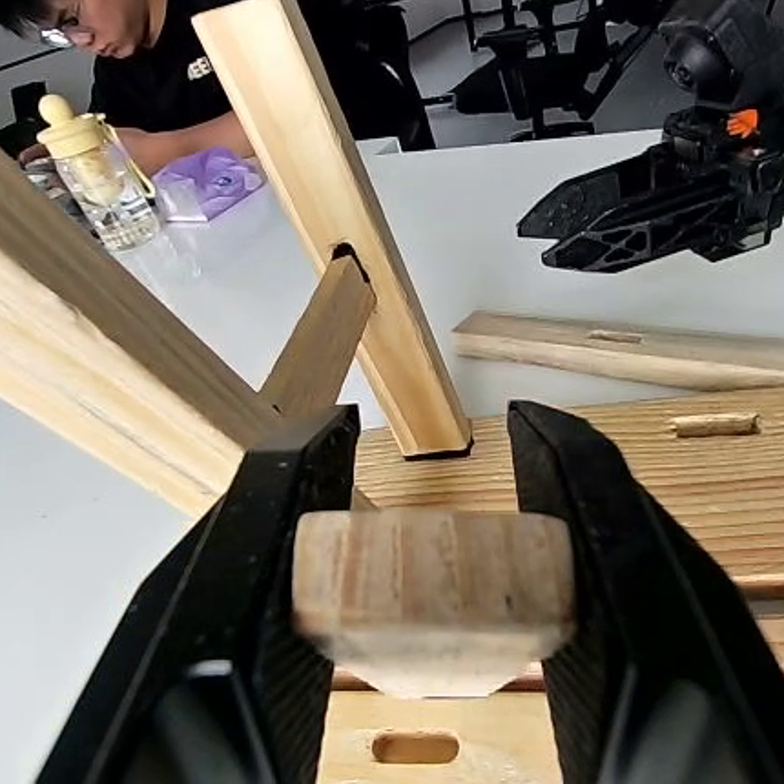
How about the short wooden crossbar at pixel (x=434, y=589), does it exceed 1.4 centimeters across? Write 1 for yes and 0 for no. 1
